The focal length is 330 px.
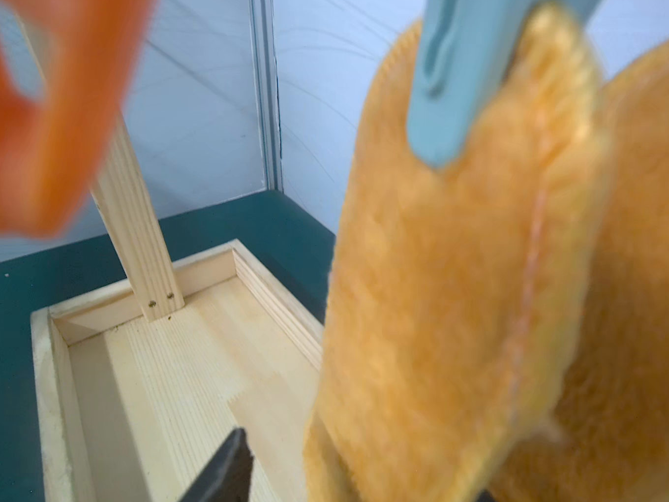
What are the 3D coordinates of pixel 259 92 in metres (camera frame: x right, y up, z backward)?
(-0.149, 0.295, -0.667)

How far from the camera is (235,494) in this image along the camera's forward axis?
0.087 m

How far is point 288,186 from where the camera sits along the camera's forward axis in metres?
0.743

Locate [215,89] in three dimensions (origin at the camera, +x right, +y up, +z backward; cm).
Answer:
(-22.4, 28.2, -62.3)

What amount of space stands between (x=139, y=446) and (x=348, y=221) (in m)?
0.330

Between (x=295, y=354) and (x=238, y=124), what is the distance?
479mm

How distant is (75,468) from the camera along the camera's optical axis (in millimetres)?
245

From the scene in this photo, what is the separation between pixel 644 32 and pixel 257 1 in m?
0.564

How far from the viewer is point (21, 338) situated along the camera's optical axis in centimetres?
38.5

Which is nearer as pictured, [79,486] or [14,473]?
[79,486]

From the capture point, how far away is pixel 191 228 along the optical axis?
616 millimetres

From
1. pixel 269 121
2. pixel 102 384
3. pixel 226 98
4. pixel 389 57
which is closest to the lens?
pixel 389 57

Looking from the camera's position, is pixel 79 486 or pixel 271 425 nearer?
pixel 79 486

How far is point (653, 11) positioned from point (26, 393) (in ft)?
1.998

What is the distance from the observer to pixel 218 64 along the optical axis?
0.608 metres

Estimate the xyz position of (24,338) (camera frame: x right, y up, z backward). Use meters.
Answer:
(-0.370, -0.097, -0.387)

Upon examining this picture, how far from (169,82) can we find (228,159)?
0.163 metres

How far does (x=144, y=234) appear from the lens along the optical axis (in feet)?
1.175

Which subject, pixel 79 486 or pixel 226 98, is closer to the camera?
pixel 79 486

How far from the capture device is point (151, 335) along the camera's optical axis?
0.397 meters

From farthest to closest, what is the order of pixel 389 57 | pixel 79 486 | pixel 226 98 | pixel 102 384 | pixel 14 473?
pixel 226 98 > pixel 102 384 > pixel 14 473 > pixel 79 486 > pixel 389 57

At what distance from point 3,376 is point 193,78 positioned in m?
0.494

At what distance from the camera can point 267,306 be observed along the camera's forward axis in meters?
0.438
